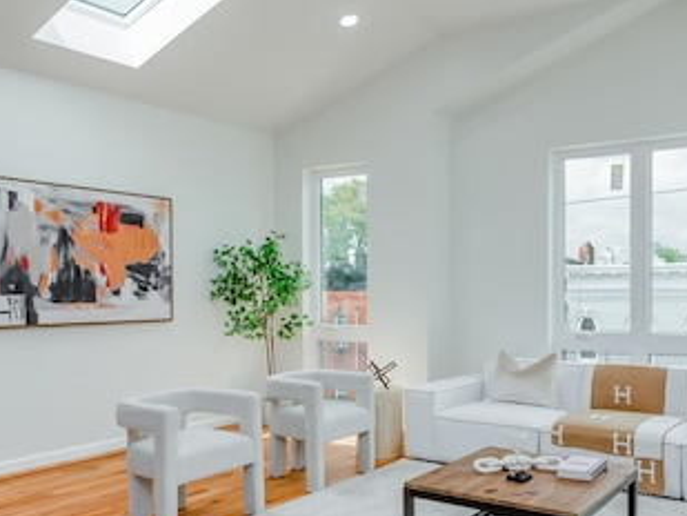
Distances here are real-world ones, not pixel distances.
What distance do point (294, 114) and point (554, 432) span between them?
3717 millimetres

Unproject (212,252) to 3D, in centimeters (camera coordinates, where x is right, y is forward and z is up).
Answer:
(-110, 648, 4)

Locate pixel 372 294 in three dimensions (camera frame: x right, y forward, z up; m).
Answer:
(0.27, 6.31, -0.32)

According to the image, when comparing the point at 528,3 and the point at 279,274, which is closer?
the point at 528,3

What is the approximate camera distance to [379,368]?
6.13 m

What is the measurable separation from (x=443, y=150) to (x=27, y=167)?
3.11 metres

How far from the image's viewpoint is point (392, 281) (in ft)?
20.3

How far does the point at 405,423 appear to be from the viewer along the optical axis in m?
5.22

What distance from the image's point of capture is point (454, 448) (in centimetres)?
490

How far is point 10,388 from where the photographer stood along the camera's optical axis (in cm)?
514

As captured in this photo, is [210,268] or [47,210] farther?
[210,268]

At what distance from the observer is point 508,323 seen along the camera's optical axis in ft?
19.0

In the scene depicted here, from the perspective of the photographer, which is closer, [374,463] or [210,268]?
[374,463]

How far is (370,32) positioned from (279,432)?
120 inches

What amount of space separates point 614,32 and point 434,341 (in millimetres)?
2760

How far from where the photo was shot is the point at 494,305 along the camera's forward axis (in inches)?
231

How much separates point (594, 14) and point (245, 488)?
3826mm

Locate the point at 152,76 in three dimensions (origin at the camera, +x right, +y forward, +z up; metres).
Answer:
(-1.39, 5.64, 1.34)

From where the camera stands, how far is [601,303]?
17.7 ft

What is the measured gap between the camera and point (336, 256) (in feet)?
22.3

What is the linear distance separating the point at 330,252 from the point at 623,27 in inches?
125
